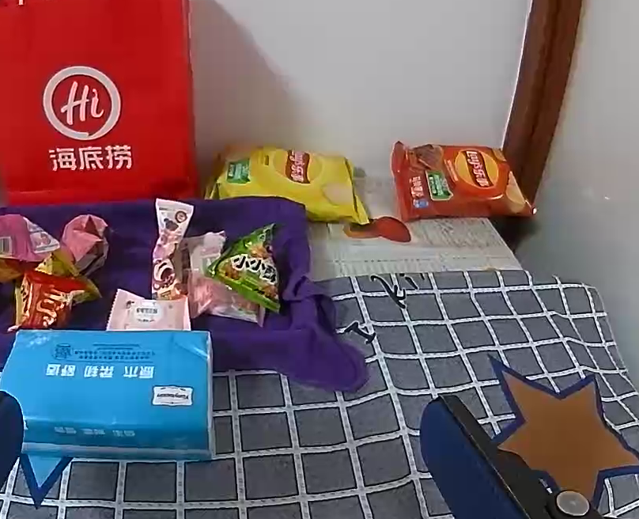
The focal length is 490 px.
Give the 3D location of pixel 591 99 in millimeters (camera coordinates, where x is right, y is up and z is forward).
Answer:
(369, 204, 549)

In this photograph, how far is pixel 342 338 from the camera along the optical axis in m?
0.432

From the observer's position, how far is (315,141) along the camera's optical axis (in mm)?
644

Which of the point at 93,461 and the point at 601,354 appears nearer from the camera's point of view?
the point at 93,461

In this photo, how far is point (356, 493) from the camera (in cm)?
32.0

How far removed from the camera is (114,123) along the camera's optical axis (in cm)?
45.7

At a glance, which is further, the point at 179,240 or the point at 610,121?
the point at 610,121

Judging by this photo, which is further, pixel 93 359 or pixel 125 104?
pixel 125 104

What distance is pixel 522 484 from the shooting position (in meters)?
0.079

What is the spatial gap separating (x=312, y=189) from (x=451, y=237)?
0.181 m

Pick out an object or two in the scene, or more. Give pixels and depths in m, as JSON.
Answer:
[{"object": "orange crisp bag", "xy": [455, 180], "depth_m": 0.623}, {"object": "yellow crisp bag", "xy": [293, 184], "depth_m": 0.568}]

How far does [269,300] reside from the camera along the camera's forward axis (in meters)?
0.426

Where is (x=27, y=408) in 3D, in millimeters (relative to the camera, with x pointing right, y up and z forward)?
(-190, -102, 271)

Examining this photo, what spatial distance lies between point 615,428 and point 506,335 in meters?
0.149

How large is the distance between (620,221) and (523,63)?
0.864 ft

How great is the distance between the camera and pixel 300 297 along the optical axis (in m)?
0.418

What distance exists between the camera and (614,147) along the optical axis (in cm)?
51.9

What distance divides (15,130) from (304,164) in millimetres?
343
